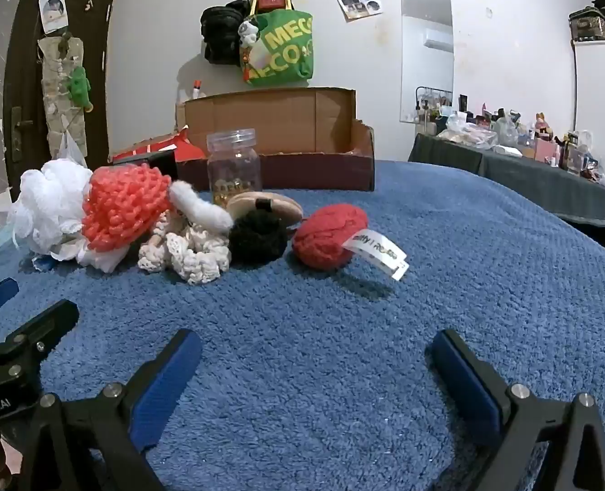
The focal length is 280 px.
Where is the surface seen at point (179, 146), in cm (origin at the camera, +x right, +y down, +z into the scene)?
(-25.0, -20.1, 49.7)

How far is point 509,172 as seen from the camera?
0.682 metres

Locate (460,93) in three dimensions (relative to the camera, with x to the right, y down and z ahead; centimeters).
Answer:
(82.7, -82.0, 114.4)

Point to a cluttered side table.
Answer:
[520, 156]

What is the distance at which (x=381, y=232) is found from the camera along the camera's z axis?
0.206 metres

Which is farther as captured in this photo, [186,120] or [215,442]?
[186,120]

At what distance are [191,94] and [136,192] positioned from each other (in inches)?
56.43

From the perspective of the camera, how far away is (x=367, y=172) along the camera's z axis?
0.292 m

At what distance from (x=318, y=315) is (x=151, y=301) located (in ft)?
0.291

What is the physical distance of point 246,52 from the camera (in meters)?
1.017

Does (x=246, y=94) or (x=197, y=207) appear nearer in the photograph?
(x=197, y=207)

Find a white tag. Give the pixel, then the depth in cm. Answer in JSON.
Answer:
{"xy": [378, 249], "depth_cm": 12.8}

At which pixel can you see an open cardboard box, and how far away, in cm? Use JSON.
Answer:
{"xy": [280, 138], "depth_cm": 52.5}

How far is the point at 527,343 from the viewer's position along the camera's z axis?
0.092m

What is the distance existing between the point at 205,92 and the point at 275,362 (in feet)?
4.985

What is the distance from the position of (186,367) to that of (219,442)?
31mm

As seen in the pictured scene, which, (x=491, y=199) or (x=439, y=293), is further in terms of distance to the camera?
(x=491, y=199)

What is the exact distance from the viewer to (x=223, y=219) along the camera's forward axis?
6.08 inches

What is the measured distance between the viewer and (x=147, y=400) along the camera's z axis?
0.204 feet

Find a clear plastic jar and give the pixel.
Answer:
(234,165)

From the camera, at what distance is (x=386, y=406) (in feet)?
0.256

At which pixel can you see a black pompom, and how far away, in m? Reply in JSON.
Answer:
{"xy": [257, 235], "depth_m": 0.154}
